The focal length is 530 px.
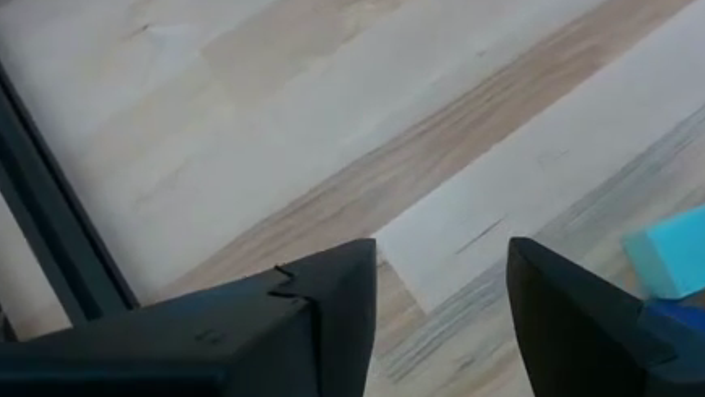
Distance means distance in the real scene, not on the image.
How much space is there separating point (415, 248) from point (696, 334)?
0.175 m

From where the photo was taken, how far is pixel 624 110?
0.782 ft

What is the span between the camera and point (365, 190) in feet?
0.807

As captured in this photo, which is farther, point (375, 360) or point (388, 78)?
point (388, 78)

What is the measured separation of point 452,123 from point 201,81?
0.416 feet

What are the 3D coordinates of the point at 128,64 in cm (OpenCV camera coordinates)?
(-11.3, -6.9, 27.3)

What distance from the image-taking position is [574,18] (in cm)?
25.0

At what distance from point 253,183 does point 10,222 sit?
4.68 inches

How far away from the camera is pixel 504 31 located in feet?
0.829

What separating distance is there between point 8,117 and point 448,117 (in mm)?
211

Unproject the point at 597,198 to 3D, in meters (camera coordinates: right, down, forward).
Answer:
(0.112, 0.000, 0.232)

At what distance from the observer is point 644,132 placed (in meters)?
0.235

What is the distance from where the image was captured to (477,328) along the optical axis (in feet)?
0.750

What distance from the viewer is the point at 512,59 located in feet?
0.819

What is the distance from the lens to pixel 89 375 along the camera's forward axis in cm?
3.7

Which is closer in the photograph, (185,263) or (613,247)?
(613,247)

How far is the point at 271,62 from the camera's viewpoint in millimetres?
264

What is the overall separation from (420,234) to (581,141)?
8.7 cm

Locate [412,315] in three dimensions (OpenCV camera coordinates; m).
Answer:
(0.027, 0.051, 0.233)

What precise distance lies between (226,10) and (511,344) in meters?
0.215

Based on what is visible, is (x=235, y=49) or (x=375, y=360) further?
(x=235, y=49)
